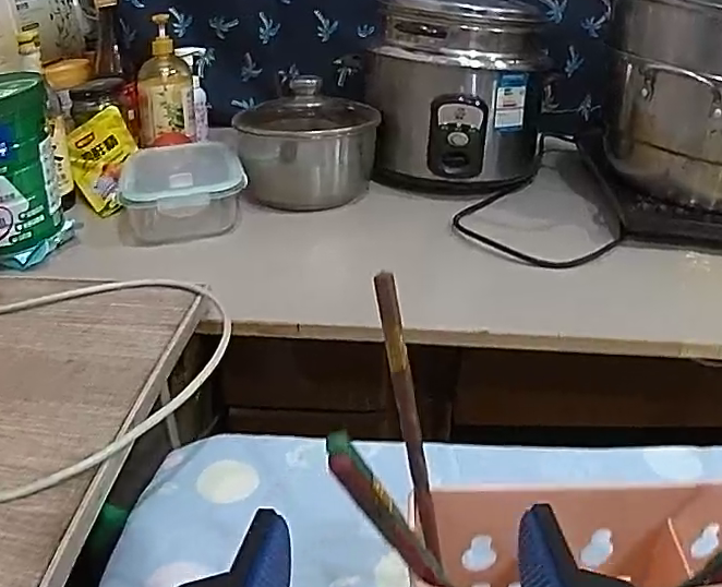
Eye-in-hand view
- what depth is the rice cooker at (460, 87) at
Answer in cm. Format: JSON
- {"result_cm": 79.8}
- Depth of the point at (26, 504) from the viewer, in cm? Format: JSON
- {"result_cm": 37.0}
- Compute the norm of the vector from the point at (350, 9) to the rice cooker at (460, 87). Answer in cm. Format: JSON
- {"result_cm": 35.6}
- Estimate the distance from the camera to the counter at (618, 295). Answer in cm. Format: JSON
- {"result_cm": 66.0}
- From where the camera stands, is the point at (369, 336) or the point at (87, 43) closer? Format: JSON
- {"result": "point at (369, 336)"}
- checking depth order, the point at (315, 198) or the point at (496, 289) nearer the camera? Format: JSON
- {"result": "point at (496, 289)"}
